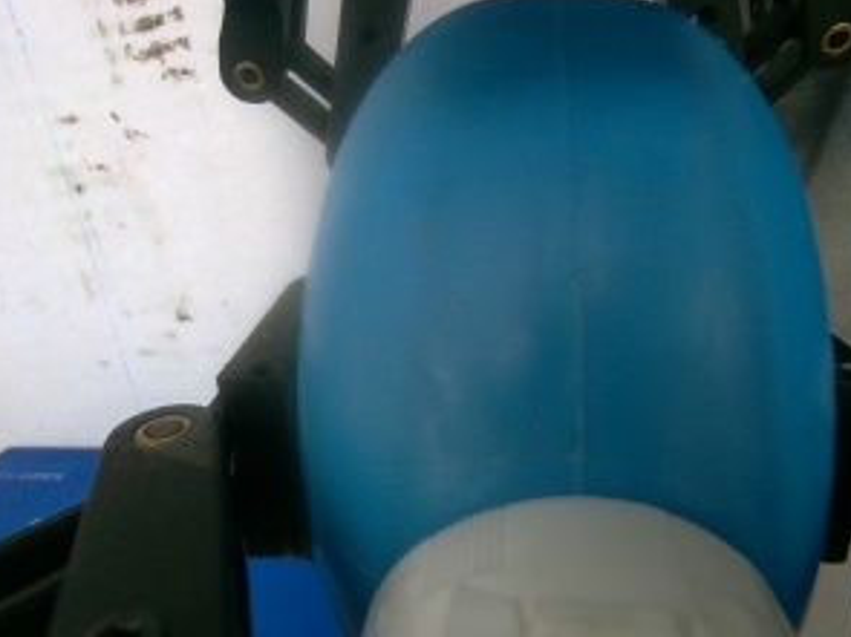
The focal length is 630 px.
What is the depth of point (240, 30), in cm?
10.0
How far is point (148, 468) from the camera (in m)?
0.068
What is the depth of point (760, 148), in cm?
7.2
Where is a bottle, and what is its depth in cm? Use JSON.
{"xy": [563, 278], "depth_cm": 6.6}
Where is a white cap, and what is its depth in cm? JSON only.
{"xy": [581, 580], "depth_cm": 5.4}
